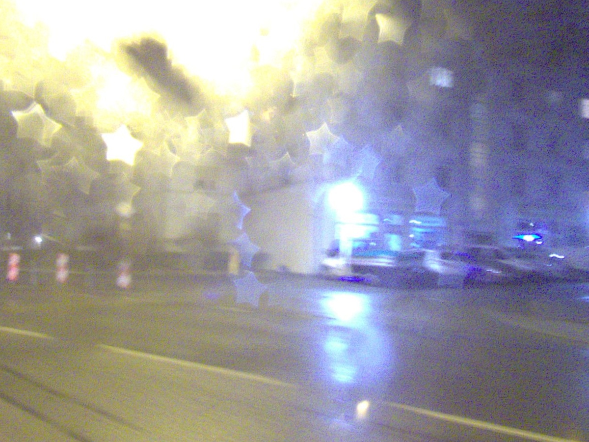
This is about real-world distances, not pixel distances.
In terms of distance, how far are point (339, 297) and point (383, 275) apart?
6.78 metres

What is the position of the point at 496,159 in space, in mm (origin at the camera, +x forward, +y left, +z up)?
(31644, -12822, 3795)

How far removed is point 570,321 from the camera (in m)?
9.59

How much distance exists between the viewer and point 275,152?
2904cm

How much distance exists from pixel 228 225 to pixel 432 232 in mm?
12937

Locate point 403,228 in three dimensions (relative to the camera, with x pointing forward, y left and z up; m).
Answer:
(27.85, -6.14, -0.40)

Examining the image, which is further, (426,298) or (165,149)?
(165,149)

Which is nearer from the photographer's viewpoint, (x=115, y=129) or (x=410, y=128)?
(x=410, y=128)

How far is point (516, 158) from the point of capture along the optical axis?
32399 mm

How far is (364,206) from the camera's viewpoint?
1049 inches

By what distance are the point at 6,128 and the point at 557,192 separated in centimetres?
5138

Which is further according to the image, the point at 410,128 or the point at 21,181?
the point at 21,181

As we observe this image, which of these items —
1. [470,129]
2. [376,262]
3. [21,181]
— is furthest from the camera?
[21,181]

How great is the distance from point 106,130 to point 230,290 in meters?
25.4

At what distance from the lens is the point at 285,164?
1113 inches

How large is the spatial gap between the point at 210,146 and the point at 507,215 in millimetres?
19695

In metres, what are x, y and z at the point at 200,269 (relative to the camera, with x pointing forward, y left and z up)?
(23.86, 4.64, -2.32)

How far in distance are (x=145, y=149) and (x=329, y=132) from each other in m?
13.7

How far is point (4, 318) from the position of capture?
18.5 m

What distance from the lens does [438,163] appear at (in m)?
29.6

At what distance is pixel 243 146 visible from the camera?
1307 inches

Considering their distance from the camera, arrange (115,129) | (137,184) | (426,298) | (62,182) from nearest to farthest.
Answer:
(426,298)
(137,184)
(115,129)
(62,182)

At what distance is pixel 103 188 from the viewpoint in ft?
119
